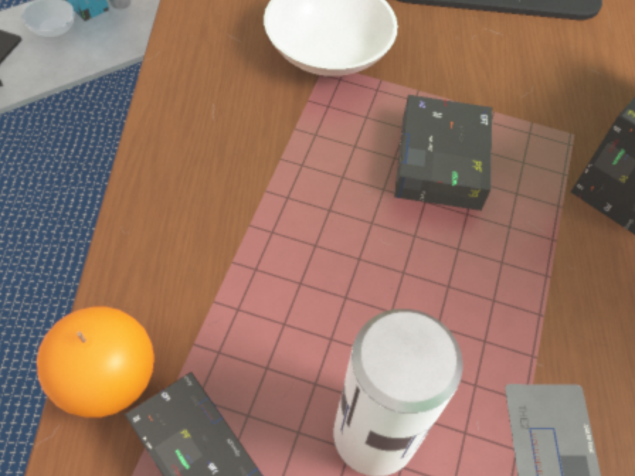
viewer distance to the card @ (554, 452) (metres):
0.417
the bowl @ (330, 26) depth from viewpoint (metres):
0.620
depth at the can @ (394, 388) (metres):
0.297
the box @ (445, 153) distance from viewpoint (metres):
0.512
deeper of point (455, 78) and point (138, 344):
point (455, 78)
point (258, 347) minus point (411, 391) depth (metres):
0.152
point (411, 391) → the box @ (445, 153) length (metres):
0.260
